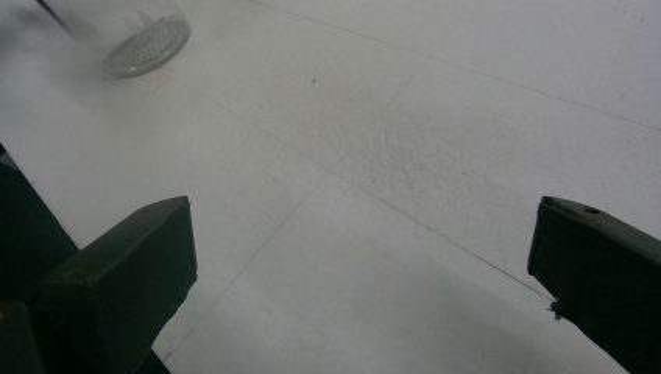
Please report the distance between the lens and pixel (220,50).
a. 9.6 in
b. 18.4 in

a

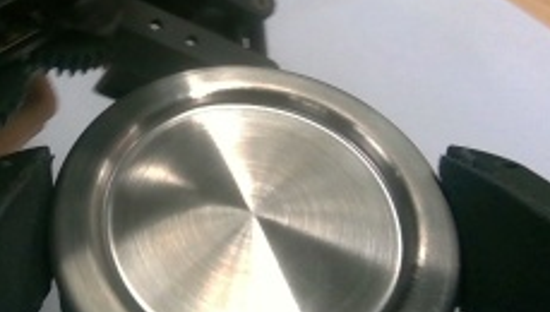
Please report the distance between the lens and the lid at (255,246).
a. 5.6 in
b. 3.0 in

b

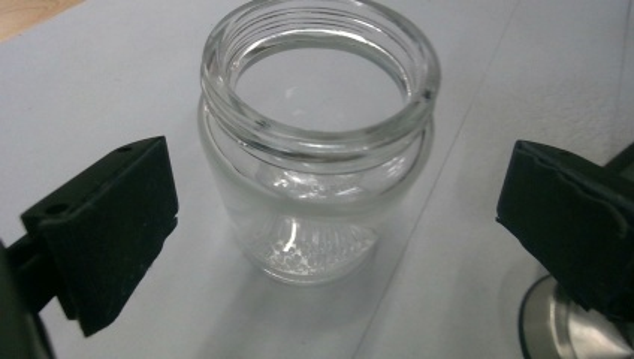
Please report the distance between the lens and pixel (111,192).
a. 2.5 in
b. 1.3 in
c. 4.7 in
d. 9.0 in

a

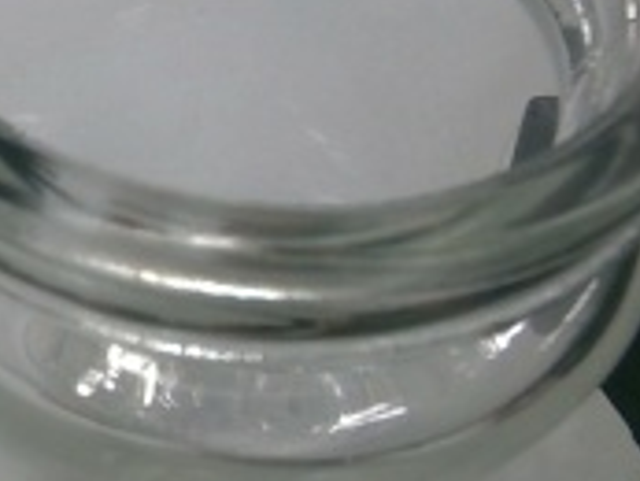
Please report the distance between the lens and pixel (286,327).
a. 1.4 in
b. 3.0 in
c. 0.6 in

b

